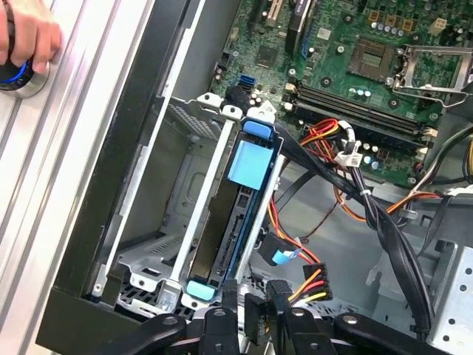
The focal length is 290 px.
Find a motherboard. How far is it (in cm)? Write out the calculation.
Position in the image: (322, 59)
Opposite edges: (235, 19), (450, 100)
Size in pixels = √((450 - 235)² + (100 - 19)²) = 230 px
Actual size ≈ 24.3 cm
Depth = focal length · actual size / size in pixels = 290 · 24.3 / 230 = 30.6 cm
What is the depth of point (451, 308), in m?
0.17
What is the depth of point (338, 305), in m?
0.32
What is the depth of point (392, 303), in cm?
28.1
